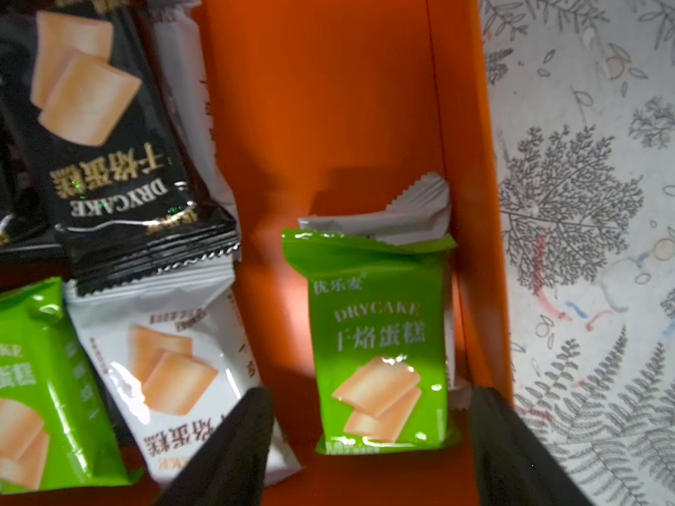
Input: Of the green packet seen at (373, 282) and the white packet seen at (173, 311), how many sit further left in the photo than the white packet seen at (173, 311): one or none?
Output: none
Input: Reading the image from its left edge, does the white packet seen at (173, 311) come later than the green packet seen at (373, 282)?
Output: no
